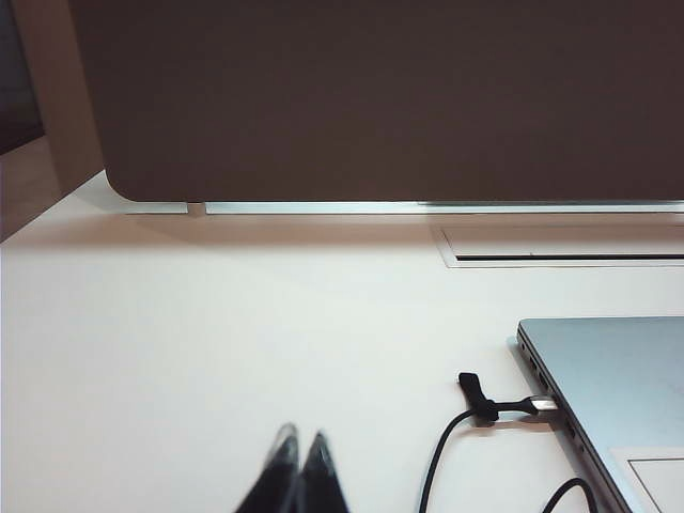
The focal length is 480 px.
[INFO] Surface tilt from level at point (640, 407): 0°
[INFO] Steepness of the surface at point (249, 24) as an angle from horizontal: 86°
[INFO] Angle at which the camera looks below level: 27°
